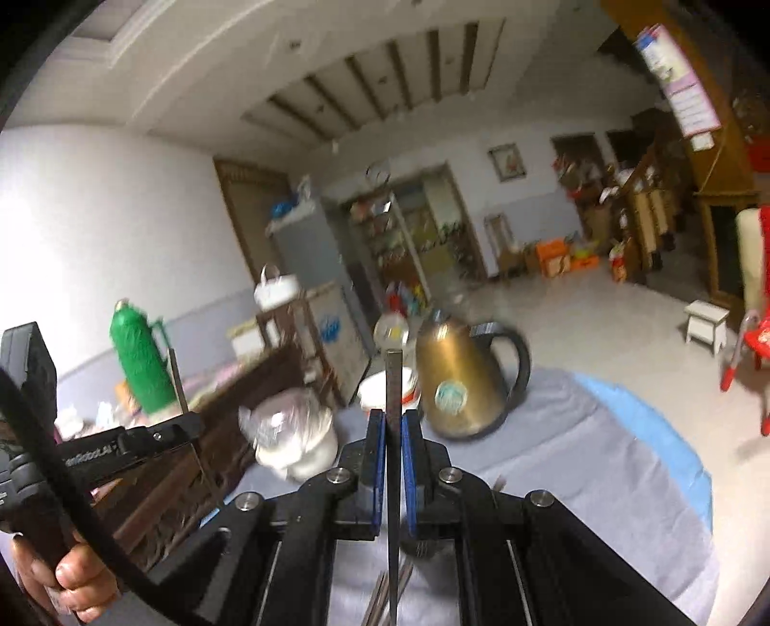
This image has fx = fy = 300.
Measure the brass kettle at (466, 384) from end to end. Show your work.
Physical size ≈ 20.2 cm
Endpoints: (454, 438), (481, 323)
Size in the image = √((481 - 454)² + (438 - 323)²) = 118 px
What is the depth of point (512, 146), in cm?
357.7
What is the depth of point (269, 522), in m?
0.07
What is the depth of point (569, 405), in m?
0.46
